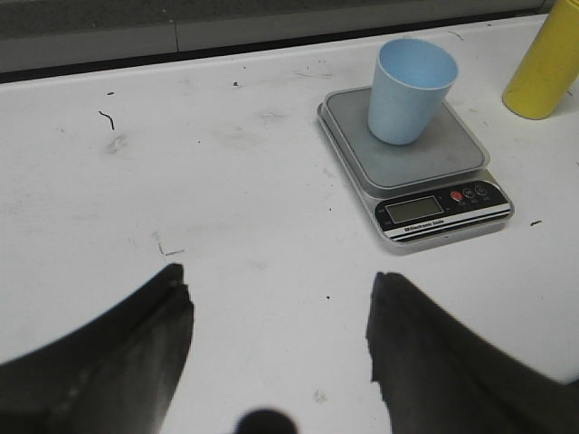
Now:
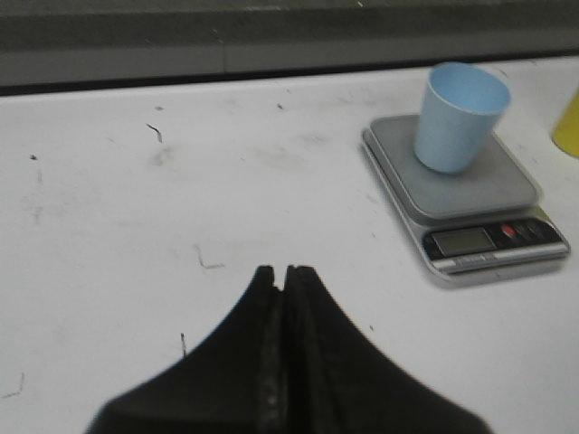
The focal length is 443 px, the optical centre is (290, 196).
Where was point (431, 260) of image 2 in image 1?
[383, 230]
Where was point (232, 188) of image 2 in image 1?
[189, 172]
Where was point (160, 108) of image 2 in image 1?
[111, 94]
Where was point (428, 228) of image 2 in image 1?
[380, 199]
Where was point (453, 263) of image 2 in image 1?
[404, 231]
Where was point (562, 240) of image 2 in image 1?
[506, 201]
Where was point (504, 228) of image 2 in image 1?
[453, 193]
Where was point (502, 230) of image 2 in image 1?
[451, 195]
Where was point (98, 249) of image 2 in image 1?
[57, 242]
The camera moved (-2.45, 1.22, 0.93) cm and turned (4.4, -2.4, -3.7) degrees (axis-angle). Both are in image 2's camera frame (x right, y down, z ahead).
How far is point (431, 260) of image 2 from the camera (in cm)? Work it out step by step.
Same point in image 1: (383, 230)
Lens distortion: small
Without the rotation = (383, 230) rotated by (-4.4, 2.4, 3.7) degrees = (400, 272)
Disparity in x = 400 - 431 = -31 px
Pixels from centre = 400 - 290 = 110 px
Depth = (focal length · move right - pixels from centre · move ahead) / disparity = (443 · (-2.45) - 110 · 0.93) / (-31) = (-1085.35 - 102.3) / (-31) = -1187.65 / (-31) = 38.3 cm
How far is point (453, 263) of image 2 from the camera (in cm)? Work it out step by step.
Same point in image 1: (404, 231)
Lens distortion: small
Without the rotation = (404, 231) rotated by (-4.4, 2.4, 3.7) degrees = (422, 274)
Disparity in x = 422 - 453 = -31 px
Pixels from centre = 422 - 290 = 132 px
Depth = (focal length · move right - pixels from centre · move ahead) / disparity = (443 · (-2.45) - 132 · 0.93) / (-31) = (-1085.35 - 122.76) / (-31) = -1208.11 / (-31) = 39.0 cm
